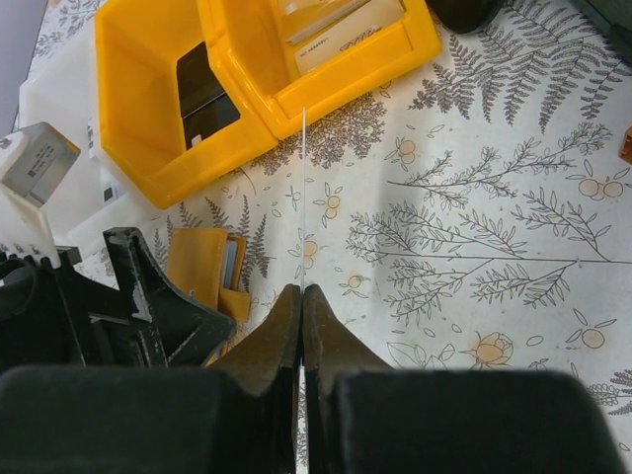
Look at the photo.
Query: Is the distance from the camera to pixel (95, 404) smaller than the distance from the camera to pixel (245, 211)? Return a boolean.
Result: True
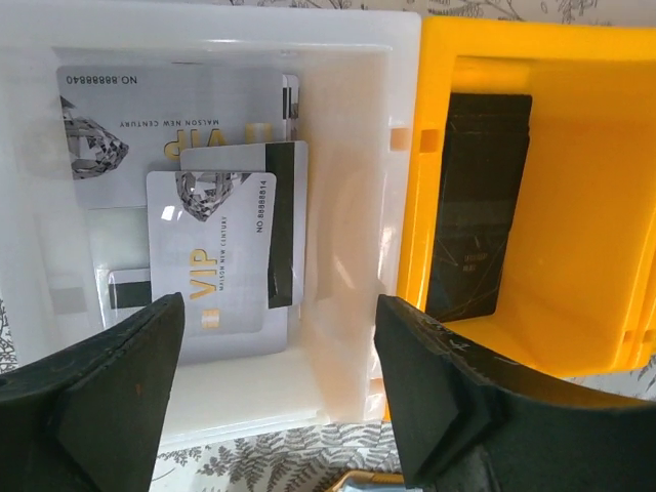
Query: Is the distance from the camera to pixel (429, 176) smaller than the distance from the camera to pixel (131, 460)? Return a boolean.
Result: False
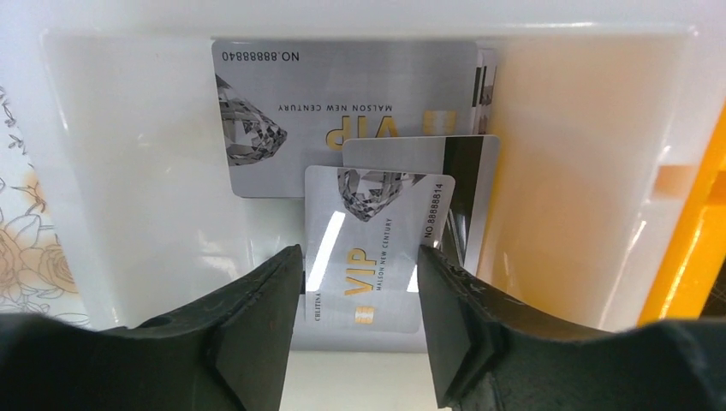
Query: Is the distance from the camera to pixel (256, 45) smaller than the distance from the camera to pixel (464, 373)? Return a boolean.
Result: False
